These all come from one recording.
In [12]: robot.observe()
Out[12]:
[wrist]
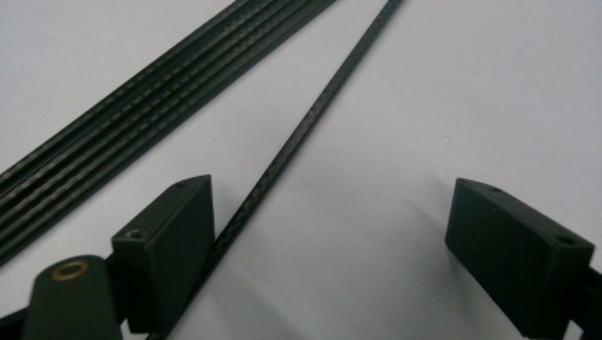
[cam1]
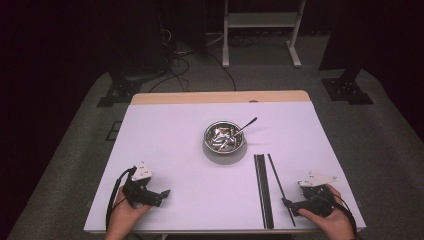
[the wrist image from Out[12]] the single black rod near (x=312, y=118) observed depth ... 123 mm.
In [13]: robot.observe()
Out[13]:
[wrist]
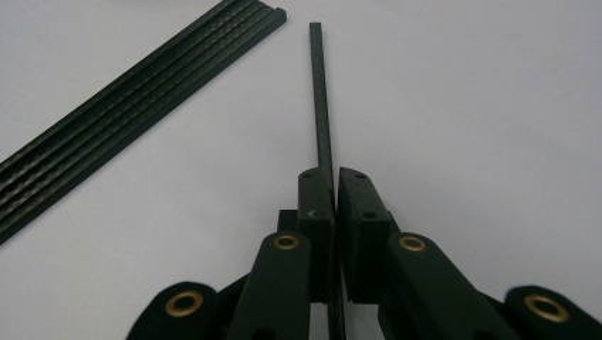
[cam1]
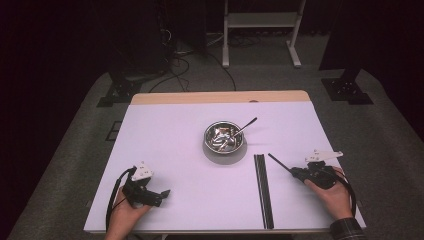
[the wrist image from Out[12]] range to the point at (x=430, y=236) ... 106 mm.
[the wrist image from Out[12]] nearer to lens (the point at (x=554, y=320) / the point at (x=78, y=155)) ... The point at (x=554, y=320).
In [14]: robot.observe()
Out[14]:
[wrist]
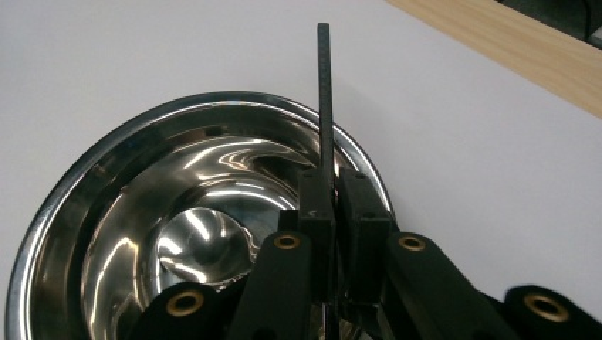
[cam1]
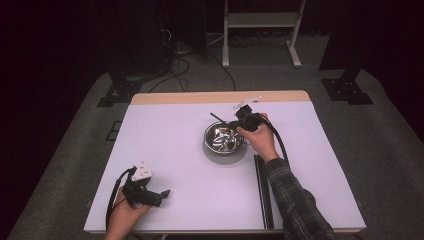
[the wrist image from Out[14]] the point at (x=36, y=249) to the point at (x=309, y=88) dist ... 169 mm.
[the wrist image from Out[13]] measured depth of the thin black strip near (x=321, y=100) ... 137 mm.
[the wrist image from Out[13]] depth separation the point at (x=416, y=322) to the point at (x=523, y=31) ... 100 mm.
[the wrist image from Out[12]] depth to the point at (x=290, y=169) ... 115 mm.
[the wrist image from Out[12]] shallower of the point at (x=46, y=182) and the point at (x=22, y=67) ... The point at (x=46, y=182).
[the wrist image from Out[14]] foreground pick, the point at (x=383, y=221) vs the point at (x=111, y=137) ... The point at (x=383, y=221).
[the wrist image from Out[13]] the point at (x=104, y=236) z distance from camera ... 115 mm.
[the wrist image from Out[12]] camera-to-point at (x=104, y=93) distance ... 127 mm.
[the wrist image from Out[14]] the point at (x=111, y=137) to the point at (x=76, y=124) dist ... 96 mm.
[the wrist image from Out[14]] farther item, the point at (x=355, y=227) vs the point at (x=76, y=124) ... The point at (x=76, y=124).
